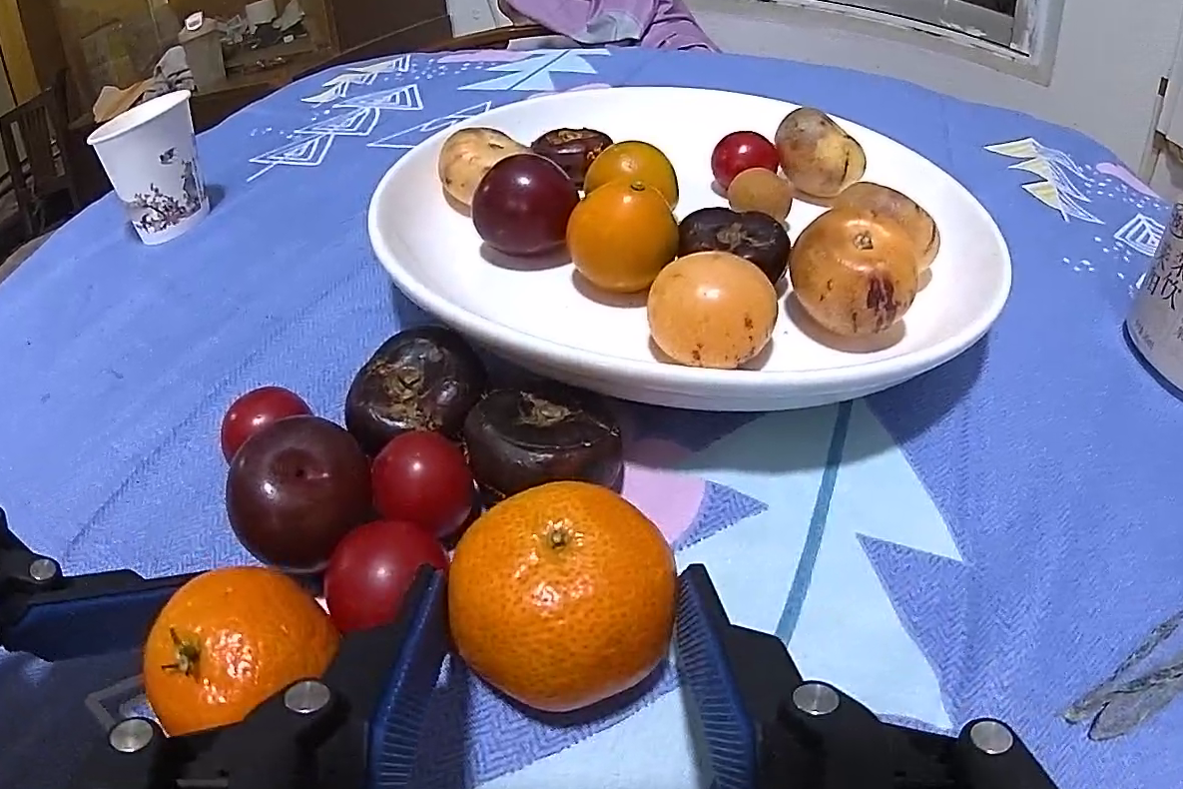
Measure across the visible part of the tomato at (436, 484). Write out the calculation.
True size ≈ 2.6 cm
Endpoints: (374, 463), (472, 496)
Size in pixels = √((472 - 374)² + (496 - 463)²) = 103 px
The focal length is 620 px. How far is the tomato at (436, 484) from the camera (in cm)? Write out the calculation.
Depth = focal length · true size / size in pixels = 620 · 2.6 / 103 = 15.7 cm
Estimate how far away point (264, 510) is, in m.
0.131
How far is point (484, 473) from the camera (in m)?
0.148
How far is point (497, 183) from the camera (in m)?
0.211
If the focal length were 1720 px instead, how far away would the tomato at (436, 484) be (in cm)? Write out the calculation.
Depth = focal length · true size / size in pixels = 1720 · 2.6 / 103 = 43.4 cm
